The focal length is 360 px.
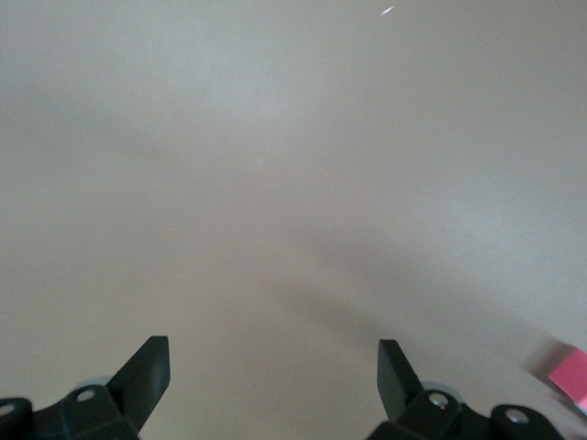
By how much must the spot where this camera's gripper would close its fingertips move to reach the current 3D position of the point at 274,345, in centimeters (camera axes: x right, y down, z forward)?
(-2.1, 11.4, 35.3)

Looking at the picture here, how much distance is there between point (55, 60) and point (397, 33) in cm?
43.8

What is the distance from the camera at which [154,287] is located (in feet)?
1.662

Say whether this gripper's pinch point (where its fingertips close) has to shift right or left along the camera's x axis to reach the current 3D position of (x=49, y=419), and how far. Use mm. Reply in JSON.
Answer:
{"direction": "left", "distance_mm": 60}

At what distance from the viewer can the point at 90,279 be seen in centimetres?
50.8

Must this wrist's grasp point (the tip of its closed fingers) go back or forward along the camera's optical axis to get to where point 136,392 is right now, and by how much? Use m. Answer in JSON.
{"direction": "back", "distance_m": 0.044}

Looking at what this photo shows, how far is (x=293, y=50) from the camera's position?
44.5cm

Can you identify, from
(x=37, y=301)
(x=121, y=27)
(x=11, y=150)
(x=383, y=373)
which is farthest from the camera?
(x=37, y=301)

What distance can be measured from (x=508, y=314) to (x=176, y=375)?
49.1 cm

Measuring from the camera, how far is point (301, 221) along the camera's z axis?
0.483 metres

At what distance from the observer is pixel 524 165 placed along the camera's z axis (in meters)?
0.462

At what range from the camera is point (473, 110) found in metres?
0.451

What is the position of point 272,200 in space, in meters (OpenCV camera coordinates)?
(-0.032, -0.032, 0.480)

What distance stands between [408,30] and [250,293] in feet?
1.314

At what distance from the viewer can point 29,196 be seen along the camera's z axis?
0.489 metres

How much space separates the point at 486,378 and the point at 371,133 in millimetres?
393

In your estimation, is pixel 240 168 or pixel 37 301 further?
pixel 37 301

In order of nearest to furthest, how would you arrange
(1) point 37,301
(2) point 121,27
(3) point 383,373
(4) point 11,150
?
1. (3) point 383,373
2. (2) point 121,27
3. (4) point 11,150
4. (1) point 37,301

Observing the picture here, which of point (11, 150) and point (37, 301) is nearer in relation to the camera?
point (11, 150)

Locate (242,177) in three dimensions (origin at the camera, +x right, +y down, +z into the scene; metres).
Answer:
(-0.072, -0.062, 0.475)

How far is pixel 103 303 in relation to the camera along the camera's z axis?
51.4 centimetres

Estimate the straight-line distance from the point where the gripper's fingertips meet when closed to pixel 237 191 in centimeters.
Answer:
33.9

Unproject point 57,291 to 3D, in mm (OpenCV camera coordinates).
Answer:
(-348, 99, 512)

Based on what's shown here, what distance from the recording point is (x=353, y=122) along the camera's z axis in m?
0.459

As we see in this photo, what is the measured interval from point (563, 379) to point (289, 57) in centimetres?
58.5

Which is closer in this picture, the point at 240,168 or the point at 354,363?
the point at 240,168

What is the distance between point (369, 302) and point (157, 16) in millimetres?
466
